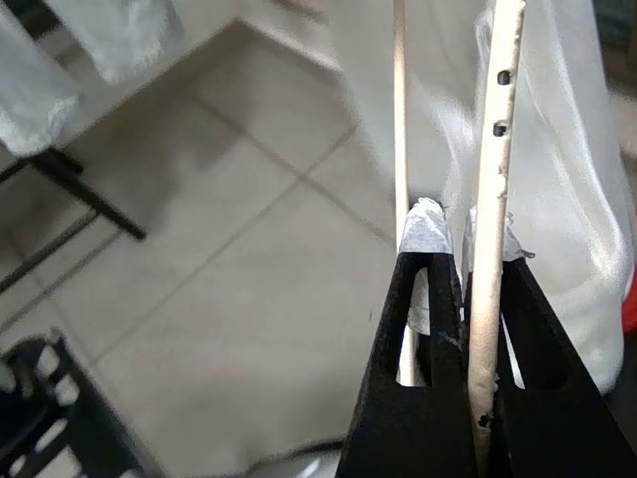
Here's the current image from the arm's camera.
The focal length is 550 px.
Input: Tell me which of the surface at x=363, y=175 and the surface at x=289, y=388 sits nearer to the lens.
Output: The surface at x=289, y=388 is closer to the camera.
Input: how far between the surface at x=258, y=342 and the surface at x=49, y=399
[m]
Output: ~0.580 m
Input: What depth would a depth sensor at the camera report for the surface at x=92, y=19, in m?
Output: About 0.953 m.
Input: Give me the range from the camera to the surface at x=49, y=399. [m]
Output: Estimated at 0.592 m.
